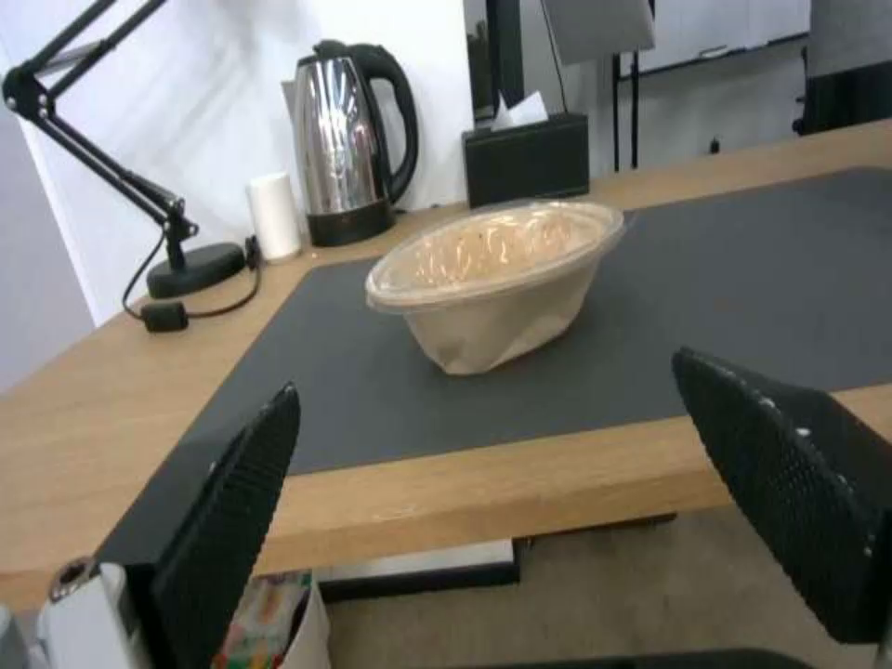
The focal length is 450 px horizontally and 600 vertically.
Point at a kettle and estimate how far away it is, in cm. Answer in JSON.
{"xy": [351, 187], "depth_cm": 71.2}
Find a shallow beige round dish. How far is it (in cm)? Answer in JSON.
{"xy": [491, 284], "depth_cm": 28.0}
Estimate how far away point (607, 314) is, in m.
0.384
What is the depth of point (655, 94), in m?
2.706
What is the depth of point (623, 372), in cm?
31.0
